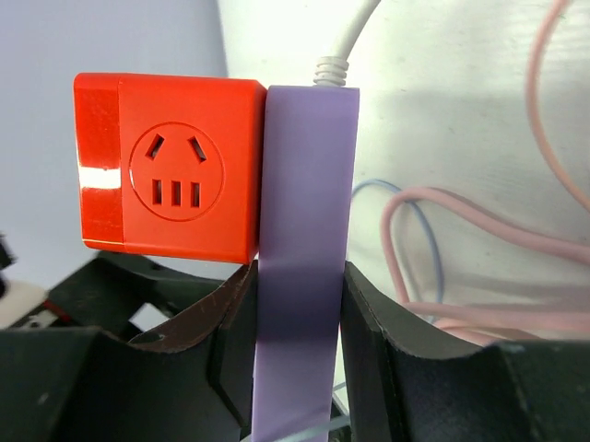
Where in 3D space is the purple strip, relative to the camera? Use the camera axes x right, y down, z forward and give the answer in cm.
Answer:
(0.1, 0.2, 12.3)
